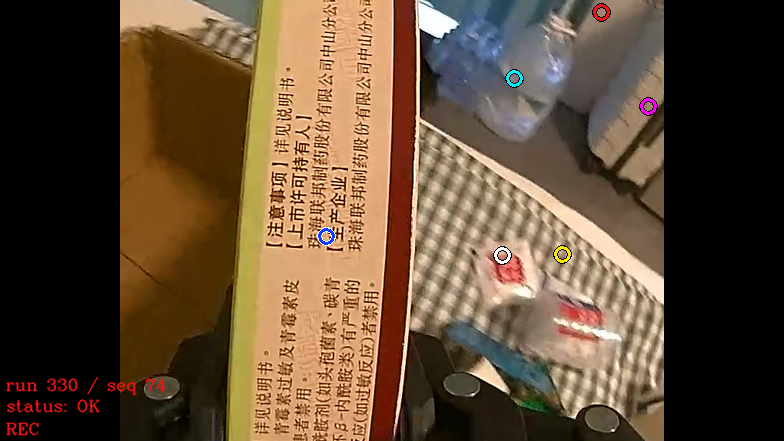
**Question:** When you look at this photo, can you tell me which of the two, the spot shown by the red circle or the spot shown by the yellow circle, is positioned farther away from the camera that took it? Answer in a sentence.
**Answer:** Of the spot shown by the red circle and the spot shown by the yellow circle, the more remote from the camera is the spot shown by the red circle.

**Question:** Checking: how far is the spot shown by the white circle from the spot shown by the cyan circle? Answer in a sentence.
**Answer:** The actual distance between the spot shown by the white circle and the spot shown by the cyan circle is close to 1.180 m.

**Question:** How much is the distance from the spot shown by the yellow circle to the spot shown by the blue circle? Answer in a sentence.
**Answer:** The 3D distance between the spot shown by the yellow circle and the spot shown by the blue circle comes to 0.446 m.

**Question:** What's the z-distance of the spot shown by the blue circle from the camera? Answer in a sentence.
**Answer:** From the viewpoint of this photo, the spot shown by the blue circle is 0.081 m away.

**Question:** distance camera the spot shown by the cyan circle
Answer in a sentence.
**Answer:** The spot shown by the cyan circle lies at roughly 1.486 m from the camera.

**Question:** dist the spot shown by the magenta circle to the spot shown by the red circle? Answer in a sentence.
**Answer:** A straight line from the spot shown by the magenta circle to the spot shown by the red circle would be 0.494 m long.

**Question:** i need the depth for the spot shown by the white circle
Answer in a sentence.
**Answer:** The scene depth at the spot shown by the white circle is 0.458 m.

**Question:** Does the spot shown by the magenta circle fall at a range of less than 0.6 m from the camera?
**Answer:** no

